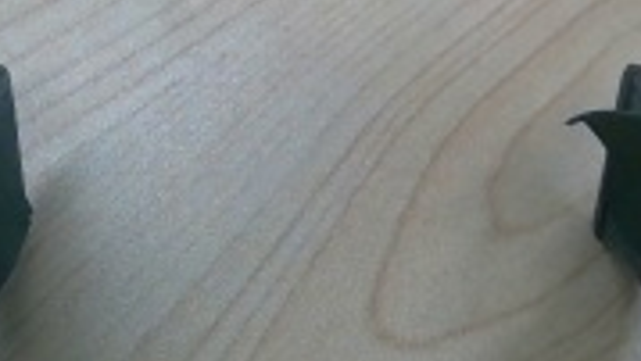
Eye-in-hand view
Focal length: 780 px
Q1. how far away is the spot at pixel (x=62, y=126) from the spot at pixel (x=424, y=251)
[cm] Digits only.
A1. 5.4

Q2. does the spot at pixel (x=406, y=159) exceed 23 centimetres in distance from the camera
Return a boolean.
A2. false

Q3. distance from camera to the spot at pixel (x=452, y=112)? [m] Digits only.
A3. 0.115

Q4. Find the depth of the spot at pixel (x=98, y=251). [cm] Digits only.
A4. 10.4

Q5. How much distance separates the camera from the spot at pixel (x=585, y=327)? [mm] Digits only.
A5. 106

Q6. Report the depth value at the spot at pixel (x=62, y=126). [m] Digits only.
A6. 0.109

